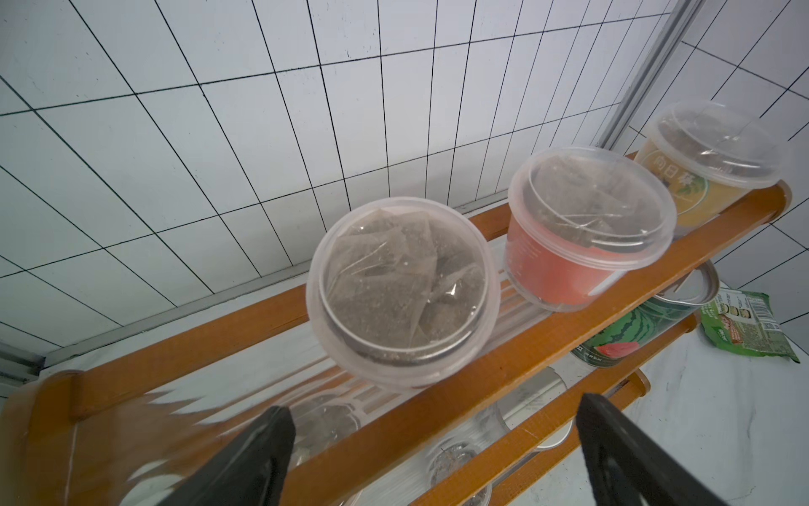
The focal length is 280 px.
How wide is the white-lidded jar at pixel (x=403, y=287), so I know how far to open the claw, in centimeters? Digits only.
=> 7.7
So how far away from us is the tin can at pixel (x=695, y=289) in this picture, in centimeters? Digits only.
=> 20.5
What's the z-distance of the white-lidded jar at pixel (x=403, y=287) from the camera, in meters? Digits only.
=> 0.111
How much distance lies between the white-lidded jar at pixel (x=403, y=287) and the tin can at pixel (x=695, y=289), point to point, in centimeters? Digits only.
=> 22.8
